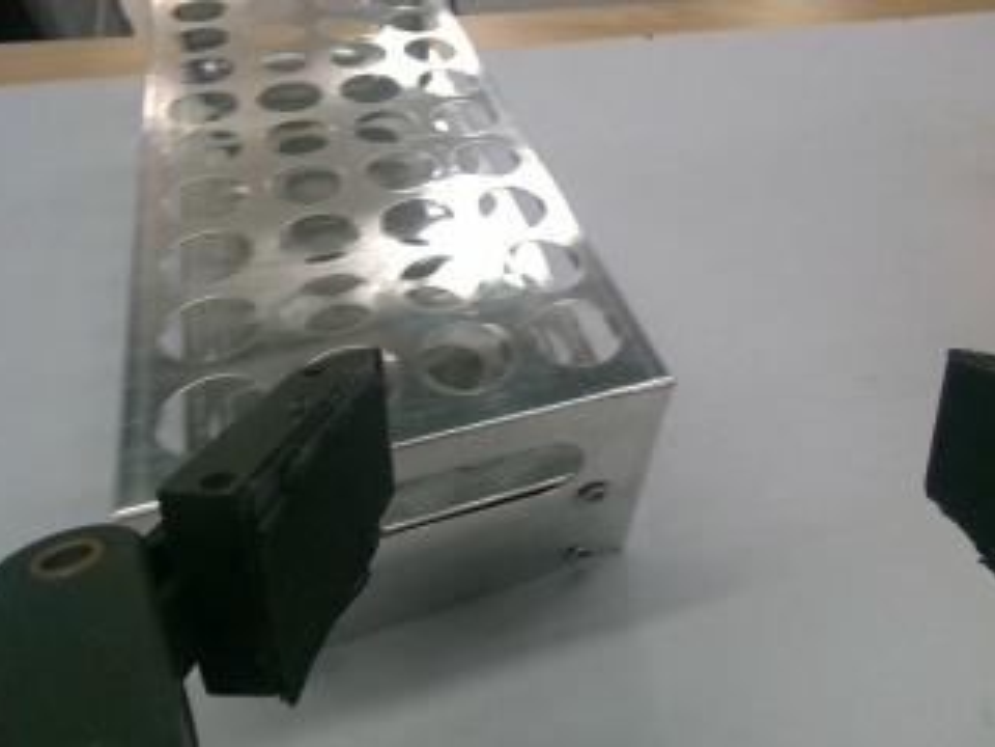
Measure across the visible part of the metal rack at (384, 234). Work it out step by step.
True size ≈ 10.7 cm
Opposite edges: (128, 312), (641, 328)
Size in the image = √((641 - 128)² + (328 - 312)²) = 513 px
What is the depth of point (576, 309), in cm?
14.9
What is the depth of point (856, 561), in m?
0.20
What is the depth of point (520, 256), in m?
0.16
